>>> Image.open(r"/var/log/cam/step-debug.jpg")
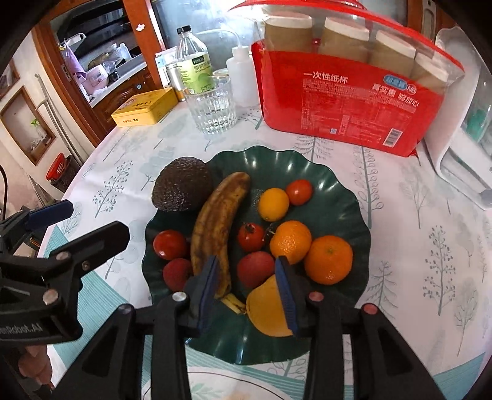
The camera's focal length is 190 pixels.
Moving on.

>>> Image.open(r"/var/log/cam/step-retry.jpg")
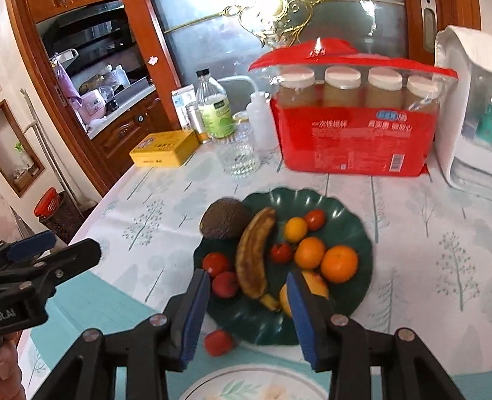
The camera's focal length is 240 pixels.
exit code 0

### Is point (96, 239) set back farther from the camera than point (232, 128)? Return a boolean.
False

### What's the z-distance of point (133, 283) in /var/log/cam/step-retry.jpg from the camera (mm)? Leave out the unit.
335

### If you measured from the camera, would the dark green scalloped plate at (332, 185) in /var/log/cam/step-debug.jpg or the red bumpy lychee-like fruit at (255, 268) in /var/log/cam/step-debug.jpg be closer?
red bumpy lychee-like fruit

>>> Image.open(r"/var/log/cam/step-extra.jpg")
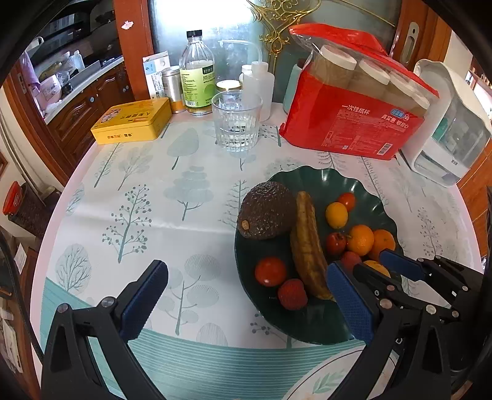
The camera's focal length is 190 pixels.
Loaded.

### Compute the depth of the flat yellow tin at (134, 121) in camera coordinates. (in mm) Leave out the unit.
297

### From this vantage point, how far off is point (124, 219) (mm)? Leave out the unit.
241

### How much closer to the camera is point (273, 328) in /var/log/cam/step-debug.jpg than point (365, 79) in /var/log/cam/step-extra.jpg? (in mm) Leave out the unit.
63

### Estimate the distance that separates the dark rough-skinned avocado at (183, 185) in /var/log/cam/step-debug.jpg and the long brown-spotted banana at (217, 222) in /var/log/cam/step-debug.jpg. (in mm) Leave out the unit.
50

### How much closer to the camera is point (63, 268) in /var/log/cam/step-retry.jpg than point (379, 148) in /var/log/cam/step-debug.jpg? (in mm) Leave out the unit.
142

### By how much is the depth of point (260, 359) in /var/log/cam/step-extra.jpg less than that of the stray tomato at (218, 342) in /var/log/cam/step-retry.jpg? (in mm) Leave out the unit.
61

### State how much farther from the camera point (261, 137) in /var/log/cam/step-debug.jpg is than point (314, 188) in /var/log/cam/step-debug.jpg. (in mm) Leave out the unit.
75

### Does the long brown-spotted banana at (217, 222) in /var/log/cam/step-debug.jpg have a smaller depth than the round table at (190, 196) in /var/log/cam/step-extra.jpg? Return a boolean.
True

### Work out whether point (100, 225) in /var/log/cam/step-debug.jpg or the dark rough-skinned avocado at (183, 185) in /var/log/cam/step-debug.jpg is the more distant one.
point (100, 225) in /var/log/cam/step-debug.jpg

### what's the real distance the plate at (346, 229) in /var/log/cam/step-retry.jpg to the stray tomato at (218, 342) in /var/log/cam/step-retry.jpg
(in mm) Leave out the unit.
223

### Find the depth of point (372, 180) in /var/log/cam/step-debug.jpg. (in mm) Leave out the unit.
222

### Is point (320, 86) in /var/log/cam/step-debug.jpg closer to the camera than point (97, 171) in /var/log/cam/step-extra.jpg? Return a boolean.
True

